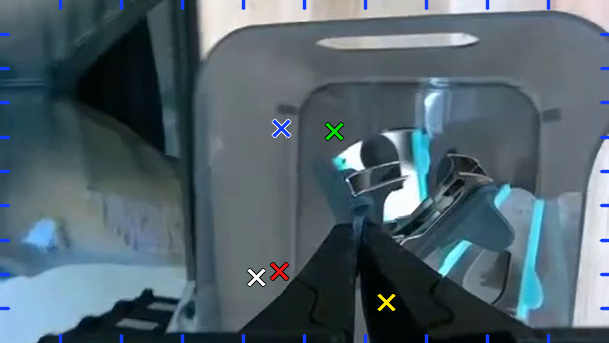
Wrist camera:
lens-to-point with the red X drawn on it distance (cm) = 23.7
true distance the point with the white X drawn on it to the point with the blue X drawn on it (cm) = 8.8
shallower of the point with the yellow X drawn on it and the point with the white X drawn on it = point with the yellow X drawn on it
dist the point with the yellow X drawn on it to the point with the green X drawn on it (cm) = 14.9
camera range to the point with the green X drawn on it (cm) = 21.9
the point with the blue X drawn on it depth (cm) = 22.9
